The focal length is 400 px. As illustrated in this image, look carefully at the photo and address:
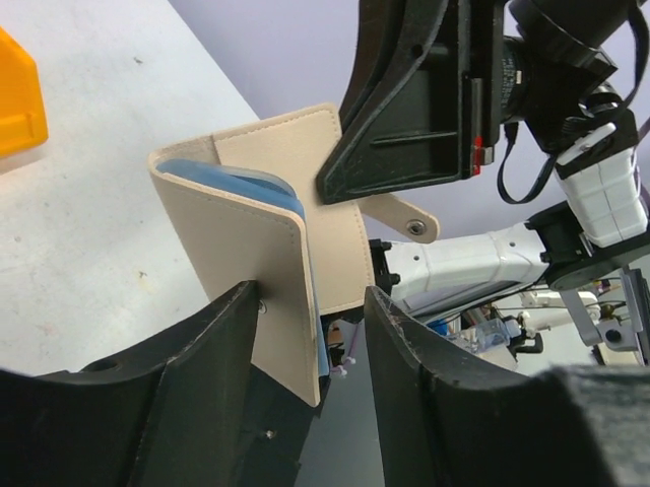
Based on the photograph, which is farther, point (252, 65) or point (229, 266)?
point (252, 65)

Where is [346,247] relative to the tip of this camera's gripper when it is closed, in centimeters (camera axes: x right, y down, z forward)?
(1.6, -1.8, 3.9)

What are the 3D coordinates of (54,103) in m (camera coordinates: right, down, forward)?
(-0.271, -0.146, 0.398)

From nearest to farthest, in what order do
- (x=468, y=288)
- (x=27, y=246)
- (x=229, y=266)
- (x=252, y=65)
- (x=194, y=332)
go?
1. (x=194, y=332)
2. (x=229, y=266)
3. (x=27, y=246)
4. (x=252, y=65)
5. (x=468, y=288)

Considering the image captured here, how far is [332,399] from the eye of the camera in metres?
0.54

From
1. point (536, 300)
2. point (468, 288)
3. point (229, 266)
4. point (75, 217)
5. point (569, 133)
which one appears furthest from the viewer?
point (536, 300)

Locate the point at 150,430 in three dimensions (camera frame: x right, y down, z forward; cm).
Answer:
(-2.7, 2.9, 6.3)

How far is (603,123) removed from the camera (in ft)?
0.87

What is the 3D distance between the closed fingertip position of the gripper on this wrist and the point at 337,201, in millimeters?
50

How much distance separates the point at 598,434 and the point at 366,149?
0.536ft

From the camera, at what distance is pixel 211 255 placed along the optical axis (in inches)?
5.67

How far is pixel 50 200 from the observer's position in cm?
35.2

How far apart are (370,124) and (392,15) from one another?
62 millimetres

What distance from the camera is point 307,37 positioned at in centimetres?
66.8

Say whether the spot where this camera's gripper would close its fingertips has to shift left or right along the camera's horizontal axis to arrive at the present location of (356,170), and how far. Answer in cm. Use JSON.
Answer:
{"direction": "right", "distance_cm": 2.0}

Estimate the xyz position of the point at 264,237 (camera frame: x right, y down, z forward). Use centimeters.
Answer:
(-1.8, -0.3, 12.4)

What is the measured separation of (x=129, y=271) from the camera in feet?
1.26

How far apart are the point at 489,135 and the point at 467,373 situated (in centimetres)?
16.9

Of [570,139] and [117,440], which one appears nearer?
[117,440]

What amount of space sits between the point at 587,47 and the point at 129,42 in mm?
537

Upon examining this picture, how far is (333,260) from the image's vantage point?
18.8 cm

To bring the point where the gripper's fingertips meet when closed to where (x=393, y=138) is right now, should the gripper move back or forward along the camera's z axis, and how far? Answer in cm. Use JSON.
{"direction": "forward", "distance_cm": 4.0}

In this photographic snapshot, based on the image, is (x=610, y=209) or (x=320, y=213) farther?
(x=610, y=209)

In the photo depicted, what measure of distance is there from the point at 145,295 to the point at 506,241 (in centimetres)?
40.9

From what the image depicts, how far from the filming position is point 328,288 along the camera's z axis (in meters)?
0.19

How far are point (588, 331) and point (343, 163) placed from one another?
75.4 centimetres

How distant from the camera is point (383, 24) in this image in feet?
0.65
